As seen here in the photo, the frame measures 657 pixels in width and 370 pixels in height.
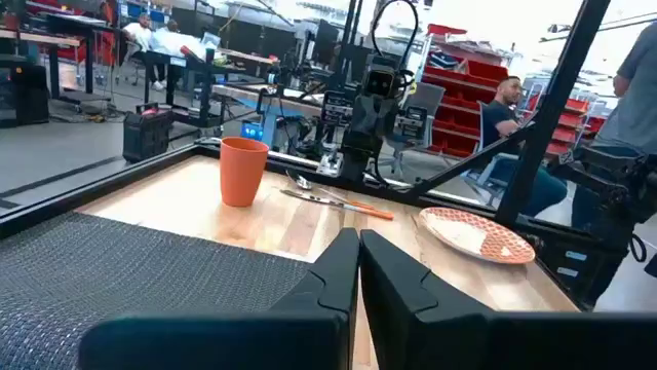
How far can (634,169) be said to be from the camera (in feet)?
2.241

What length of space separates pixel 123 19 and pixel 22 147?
1.466 metres

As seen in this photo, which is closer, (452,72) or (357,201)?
(357,201)

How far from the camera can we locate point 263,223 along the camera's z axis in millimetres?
513

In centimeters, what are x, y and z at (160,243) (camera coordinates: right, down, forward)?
(-20.8, 6.7, 40.4)

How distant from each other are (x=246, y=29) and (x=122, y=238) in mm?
3187

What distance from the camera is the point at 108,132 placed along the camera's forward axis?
3.468 m

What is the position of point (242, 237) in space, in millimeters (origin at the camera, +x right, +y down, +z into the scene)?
(-122, 69, 461)

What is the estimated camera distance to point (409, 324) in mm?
62

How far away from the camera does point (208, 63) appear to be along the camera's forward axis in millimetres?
2899

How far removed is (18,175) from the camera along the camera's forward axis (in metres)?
2.241

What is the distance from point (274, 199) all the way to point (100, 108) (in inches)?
160.71

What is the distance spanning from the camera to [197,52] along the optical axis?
2.915 meters

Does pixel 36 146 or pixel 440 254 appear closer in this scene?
pixel 440 254

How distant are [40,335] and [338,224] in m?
0.398

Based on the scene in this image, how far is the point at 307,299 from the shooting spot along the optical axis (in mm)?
63

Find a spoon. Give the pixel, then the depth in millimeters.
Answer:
(309, 187), 702 millimeters

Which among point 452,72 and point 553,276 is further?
point 452,72
